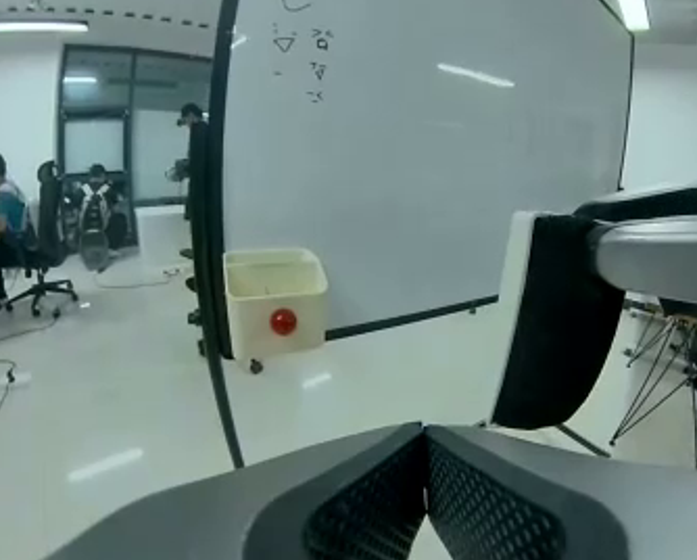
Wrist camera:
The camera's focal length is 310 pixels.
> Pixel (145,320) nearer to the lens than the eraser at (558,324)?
No
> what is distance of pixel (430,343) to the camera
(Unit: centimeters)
Approx. 205.3 centimeters
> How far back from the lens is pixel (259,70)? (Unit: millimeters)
Approx. 363 millimeters
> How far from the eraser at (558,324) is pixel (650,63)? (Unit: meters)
Approx. 3.823 meters
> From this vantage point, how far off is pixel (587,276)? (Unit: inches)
Approx. 4.1 inches
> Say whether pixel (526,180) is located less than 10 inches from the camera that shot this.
No
